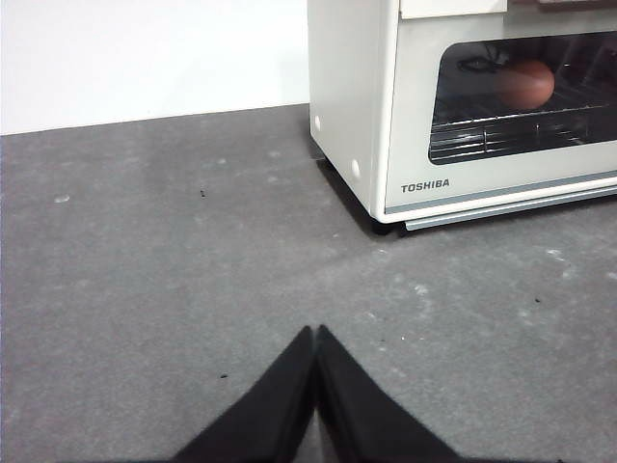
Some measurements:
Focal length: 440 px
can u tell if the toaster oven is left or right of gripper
right
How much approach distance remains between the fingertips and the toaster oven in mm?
235 mm
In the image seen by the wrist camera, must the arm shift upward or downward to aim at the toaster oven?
up
